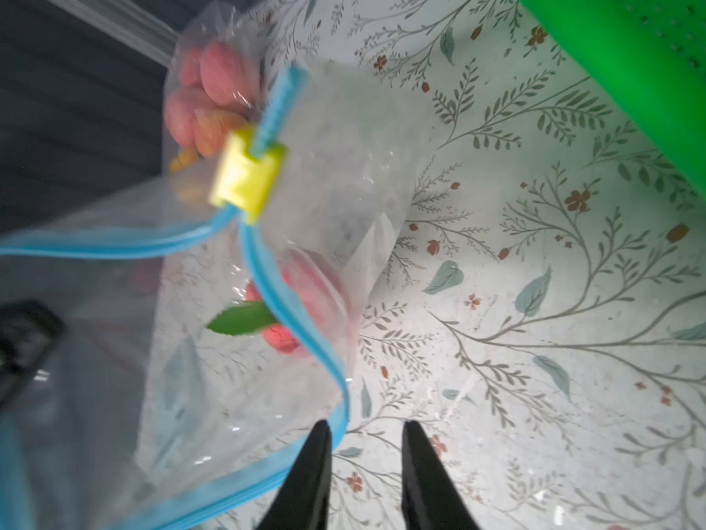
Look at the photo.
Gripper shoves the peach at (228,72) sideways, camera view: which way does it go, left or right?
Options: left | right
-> left
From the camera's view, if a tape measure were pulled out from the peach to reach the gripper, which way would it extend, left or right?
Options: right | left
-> right
